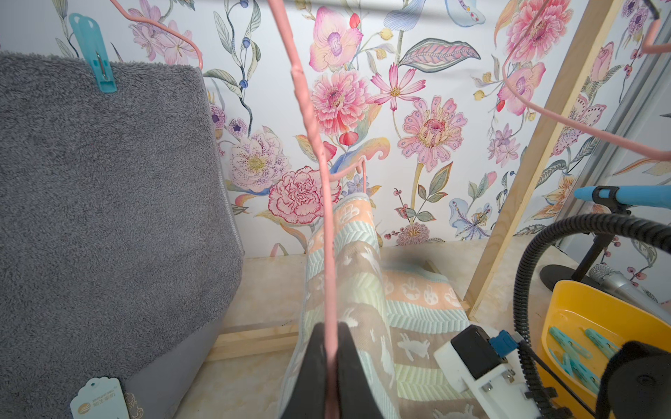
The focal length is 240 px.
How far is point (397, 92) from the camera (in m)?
0.452
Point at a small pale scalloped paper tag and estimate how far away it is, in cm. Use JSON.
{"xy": [99, 402], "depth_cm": 25.8}
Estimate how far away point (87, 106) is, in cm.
21.5
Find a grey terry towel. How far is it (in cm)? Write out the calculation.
Position in the image: (122, 248)
Edges: (121, 64), (121, 382)
Span in the image = 382 - 64 = 318 px
Actual span ~ 32.8 cm
Distance from the camera = focal length * actual span / span in the image = 240 * 32.8 / 318 = 24.8 cm
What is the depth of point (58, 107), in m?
0.200
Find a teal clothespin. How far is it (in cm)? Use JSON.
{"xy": [85, 27], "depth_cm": 20.1}
